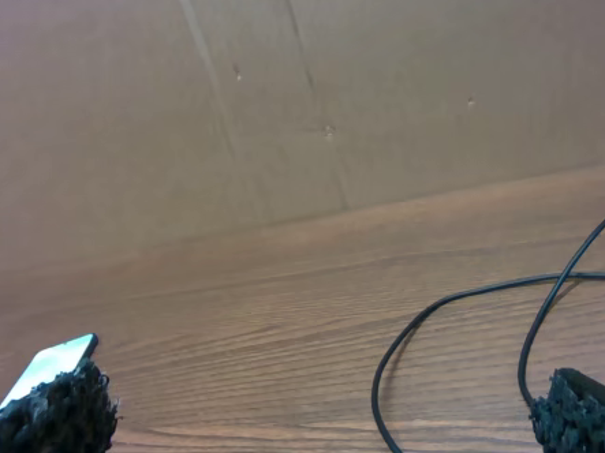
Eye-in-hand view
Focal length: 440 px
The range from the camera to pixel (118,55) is 64.9 centimetres.
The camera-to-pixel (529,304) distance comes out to 35.8 centimetres.
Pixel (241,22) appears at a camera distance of 58.3 centimetres.
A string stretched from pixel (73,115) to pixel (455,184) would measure 59.0 centimetres.
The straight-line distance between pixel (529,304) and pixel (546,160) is 27.5 centimetres.
